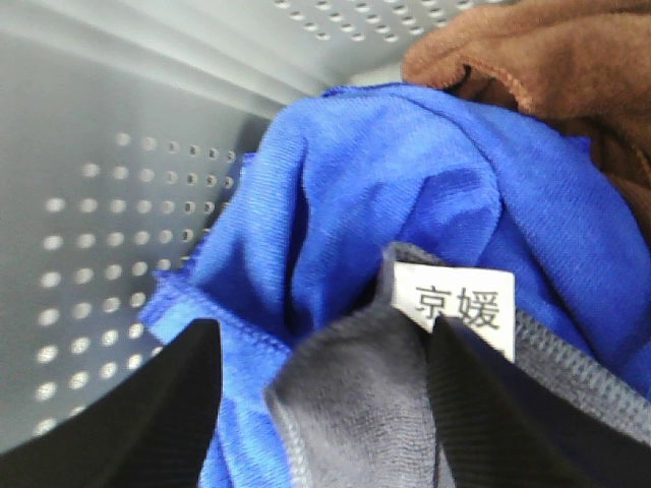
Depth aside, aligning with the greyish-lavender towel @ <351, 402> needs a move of 0.8 cm to the right and 2.2 cm down.
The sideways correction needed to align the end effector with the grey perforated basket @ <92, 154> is 6.6 cm to the left.
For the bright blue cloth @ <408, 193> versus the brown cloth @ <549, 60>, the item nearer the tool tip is the bright blue cloth.
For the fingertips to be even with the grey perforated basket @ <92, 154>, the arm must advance 4.4 cm.
